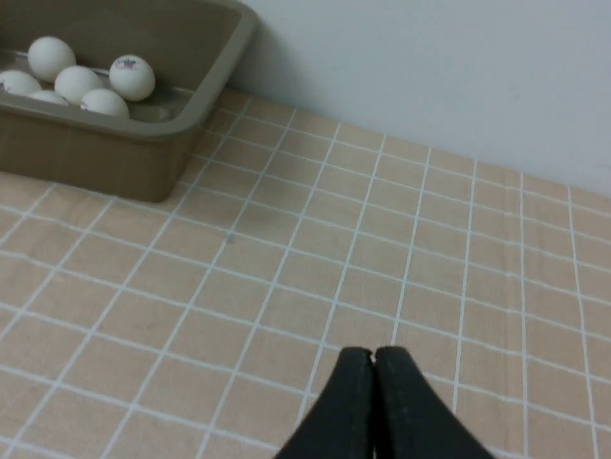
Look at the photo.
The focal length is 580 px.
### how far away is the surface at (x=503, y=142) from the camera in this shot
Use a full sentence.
The distance from the camera to the surface at (x=503, y=142) is 56.1 centimetres.

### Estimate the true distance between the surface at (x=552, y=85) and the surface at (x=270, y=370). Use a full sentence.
The straight-line distance between the surface at (x=552, y=85) and the surface at (x=270, y=370) is 35.8 centimetres.

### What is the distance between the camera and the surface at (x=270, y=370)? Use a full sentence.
In camera coordinates, the surface at (x=270, y=370) has a depth of 37.6 centimetres.

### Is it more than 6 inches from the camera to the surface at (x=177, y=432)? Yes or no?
Yes.

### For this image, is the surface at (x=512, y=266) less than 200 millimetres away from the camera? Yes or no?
No.

